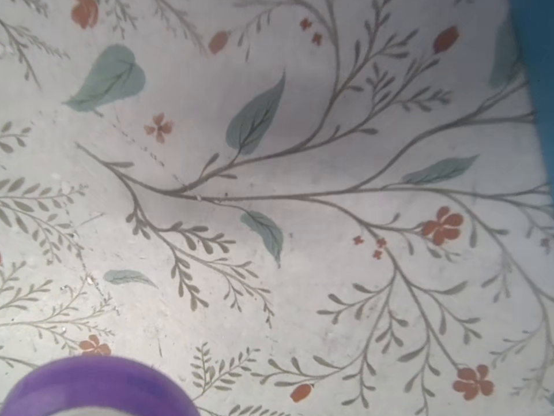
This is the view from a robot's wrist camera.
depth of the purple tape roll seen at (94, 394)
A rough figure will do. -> The camera is 8 cm from the purple tape roll seen at (94, 394).
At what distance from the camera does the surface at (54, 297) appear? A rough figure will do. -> 16 cm from the camera.
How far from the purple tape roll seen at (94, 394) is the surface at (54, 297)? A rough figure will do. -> About 10 cm.
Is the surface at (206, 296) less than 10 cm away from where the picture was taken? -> no
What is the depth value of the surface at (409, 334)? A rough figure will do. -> 20 cm from the camera.
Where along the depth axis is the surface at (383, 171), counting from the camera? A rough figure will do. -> Looks like 18 cm.
